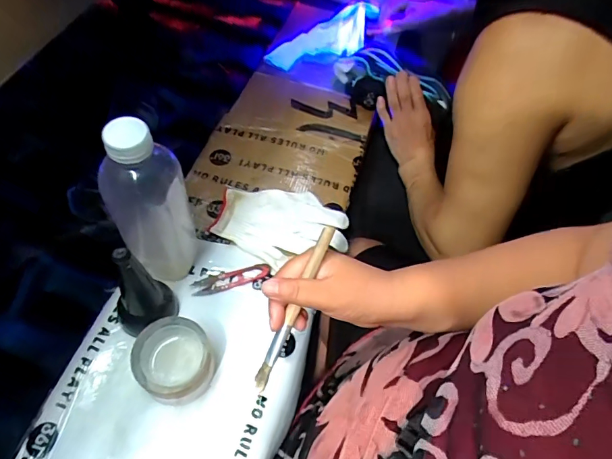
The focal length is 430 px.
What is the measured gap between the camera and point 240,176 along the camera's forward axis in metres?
0.674

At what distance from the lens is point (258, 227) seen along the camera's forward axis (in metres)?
0.616

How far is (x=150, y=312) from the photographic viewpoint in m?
0.505

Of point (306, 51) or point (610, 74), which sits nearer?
point (610, 74)

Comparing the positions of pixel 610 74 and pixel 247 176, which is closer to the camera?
pixel 610 74

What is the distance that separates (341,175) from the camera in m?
0.694

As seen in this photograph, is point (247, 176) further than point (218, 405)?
Yes

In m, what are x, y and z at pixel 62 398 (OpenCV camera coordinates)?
(-0.269, 0.187, 0.475)

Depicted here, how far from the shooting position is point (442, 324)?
0.387 meters

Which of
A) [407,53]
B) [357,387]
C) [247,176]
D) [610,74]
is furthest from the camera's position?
[407,53]

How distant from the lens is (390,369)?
364 mm

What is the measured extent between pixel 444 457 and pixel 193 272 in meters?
0.413

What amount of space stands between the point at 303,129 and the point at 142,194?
0.394m

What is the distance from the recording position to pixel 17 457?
1.462 feet

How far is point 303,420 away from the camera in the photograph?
0.528 meters

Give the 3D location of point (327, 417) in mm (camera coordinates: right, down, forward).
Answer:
(19, 163, 373)

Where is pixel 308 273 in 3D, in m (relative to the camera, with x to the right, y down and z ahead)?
(0.002, 0.038, 0.369)

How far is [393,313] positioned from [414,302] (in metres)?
0.021

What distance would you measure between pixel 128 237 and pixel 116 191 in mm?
76

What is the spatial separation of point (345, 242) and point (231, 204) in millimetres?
177

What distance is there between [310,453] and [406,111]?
576 millimetres

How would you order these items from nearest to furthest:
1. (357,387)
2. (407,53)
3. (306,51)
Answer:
(357,387) < (306,51) < (407,53)

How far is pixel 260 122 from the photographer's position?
74.2 cm
